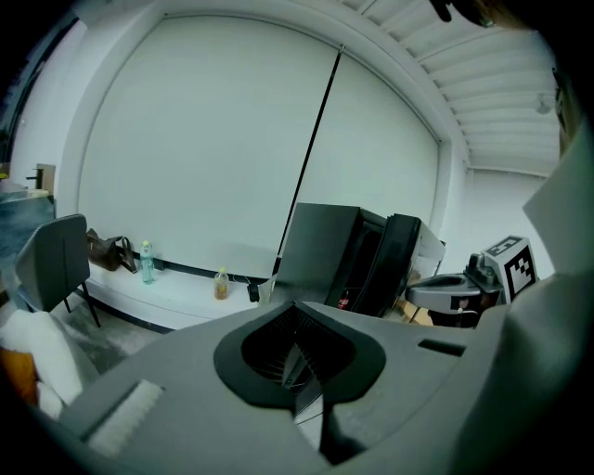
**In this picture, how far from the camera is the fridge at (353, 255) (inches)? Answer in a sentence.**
The camera is separated from the fridge at (353, 255) by 9in.

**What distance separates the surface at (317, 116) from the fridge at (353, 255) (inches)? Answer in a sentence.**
The actual distance between the surface at (317, 116) and the fridge at (353, 255) is close to 40in.

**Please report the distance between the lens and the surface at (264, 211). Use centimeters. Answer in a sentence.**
In camera coordinates, the surface at (264, 211) has a depth of 83cm.

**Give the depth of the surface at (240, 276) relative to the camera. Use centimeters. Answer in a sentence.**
Along the camera's viewing axis, the surface at (240, 276) is 96cm out.

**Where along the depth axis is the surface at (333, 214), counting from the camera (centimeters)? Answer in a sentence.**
The surface at (333, 214) has a depth from the camera of 28cm.

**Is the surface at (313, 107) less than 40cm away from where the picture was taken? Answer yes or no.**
no

